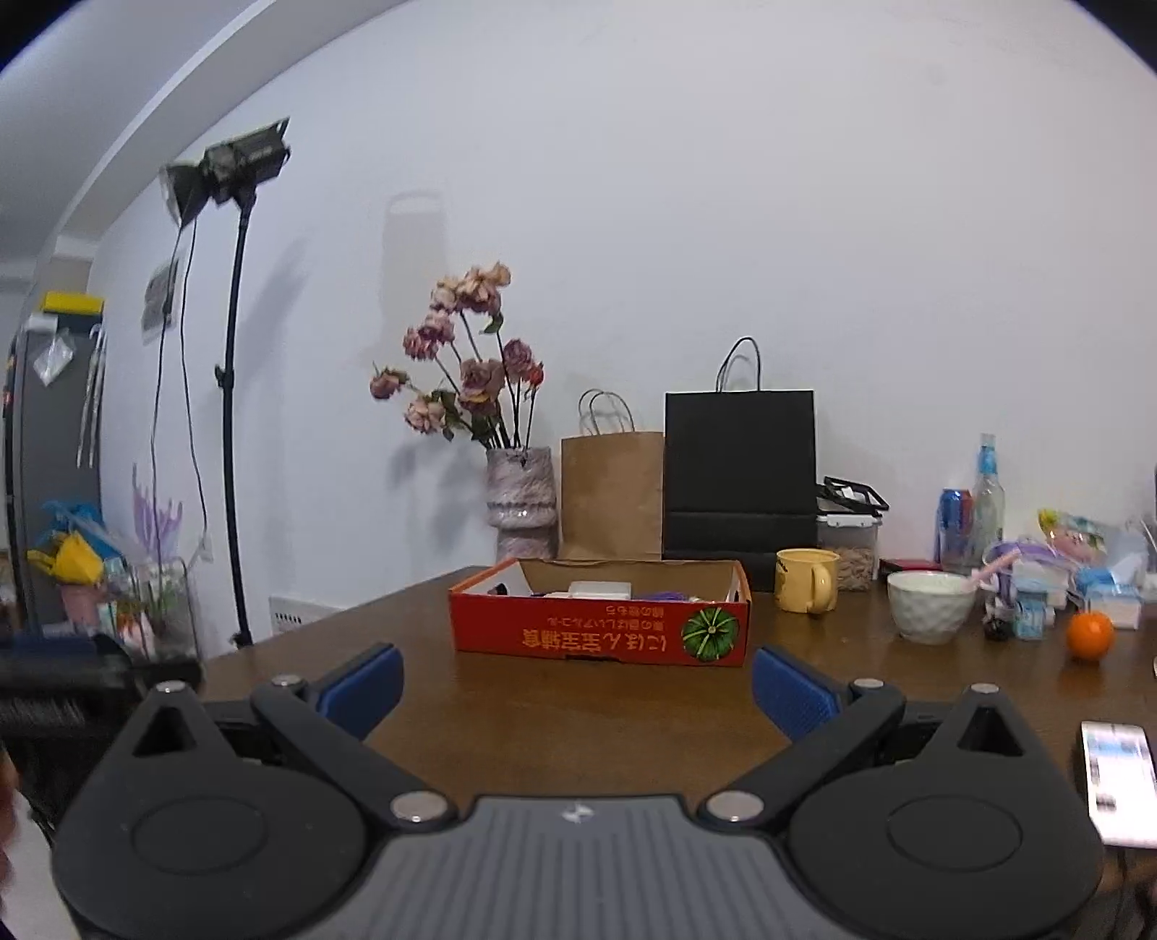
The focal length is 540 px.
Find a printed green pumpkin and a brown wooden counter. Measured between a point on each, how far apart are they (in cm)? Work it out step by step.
Printed green pumpkin: at (711, 633), depth ~ 53.0 cm
Brown wooden counter: at (579, 716), depth ~ 43.6 cm
Gap across the image ~ 14.4 cm
Depth gap = 53.0 - 43.6 = 9.4 cm
Straight-line distance = sqrt(gap across the image**2 + depth gap**2) = sqrt(14.4**2 + 9.4**2) = 17.2 cm
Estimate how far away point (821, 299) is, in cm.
85.9
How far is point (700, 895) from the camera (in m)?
0.041
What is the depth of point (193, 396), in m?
1.526
